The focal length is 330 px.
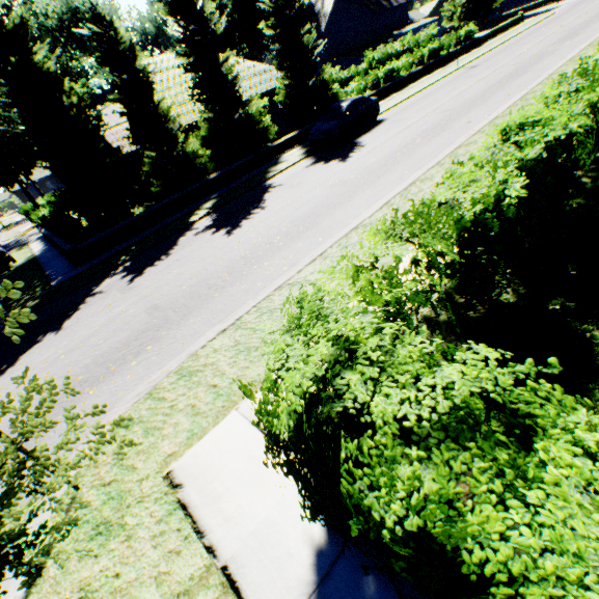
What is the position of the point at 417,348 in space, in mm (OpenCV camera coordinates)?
(822, 342, 2301)

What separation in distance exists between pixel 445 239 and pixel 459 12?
65.2m

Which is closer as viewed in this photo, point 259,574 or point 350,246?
point 259,574

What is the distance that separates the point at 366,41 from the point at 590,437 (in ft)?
205

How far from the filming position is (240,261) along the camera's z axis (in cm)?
955

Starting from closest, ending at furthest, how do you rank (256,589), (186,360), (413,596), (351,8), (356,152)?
(413,596) < (256,589) < (186,360) < (356,152) < (351,8)

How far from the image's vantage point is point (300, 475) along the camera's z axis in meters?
2.87

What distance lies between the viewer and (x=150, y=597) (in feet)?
10.3

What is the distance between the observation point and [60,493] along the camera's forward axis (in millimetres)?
4592

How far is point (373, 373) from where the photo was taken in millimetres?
2385

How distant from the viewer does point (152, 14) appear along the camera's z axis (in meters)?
64.2

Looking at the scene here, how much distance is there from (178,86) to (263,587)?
1051 inches

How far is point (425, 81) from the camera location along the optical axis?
2578 centimetres

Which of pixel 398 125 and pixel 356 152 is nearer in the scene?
pixel 356 152

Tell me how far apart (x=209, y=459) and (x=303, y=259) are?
527cm

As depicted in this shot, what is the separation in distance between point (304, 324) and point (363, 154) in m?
13.0

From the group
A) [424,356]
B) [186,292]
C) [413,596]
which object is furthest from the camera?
[186,292]

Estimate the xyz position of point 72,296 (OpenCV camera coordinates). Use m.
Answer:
(-8.32, -0.10, 12.15)

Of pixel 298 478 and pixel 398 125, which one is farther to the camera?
pixel 398 125

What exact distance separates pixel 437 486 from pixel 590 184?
7858 millimetres

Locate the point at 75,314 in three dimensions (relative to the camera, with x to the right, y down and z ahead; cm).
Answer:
(-715, 48, 1056)

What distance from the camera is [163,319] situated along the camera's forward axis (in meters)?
8.19

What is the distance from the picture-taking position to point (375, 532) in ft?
5.97
